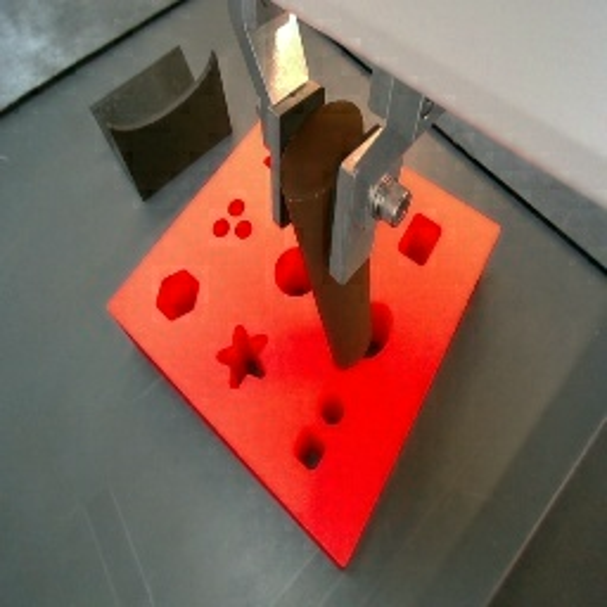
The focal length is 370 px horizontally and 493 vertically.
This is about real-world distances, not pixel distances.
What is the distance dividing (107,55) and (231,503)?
1.618 ft

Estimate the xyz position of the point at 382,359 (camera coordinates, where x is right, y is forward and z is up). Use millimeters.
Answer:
(61, 261, -28)

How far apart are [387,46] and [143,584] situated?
296mm

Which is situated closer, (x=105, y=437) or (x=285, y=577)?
(x=285, y=577)

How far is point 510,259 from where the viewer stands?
0.34 meters

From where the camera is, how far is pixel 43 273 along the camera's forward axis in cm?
37.6

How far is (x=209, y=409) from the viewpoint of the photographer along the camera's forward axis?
257 millimetres

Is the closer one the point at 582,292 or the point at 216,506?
the point at 216,506

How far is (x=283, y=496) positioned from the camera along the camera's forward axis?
0.761ft

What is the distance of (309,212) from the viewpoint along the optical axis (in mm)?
127

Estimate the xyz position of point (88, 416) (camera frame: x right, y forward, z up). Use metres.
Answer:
(-0.177, 0.314, -0.071)

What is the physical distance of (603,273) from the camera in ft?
1.08

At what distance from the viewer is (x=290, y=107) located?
12.7 centimetres

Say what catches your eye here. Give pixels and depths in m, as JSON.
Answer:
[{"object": "small dark grey curved block", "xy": [155, 119], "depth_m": 0.366}, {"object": "red block", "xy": [202, 356], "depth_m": 0.272}]

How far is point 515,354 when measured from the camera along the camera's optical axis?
30.7 centimetres

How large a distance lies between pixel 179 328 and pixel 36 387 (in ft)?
0.51

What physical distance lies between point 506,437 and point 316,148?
0.25 m

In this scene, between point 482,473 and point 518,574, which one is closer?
point 518,574
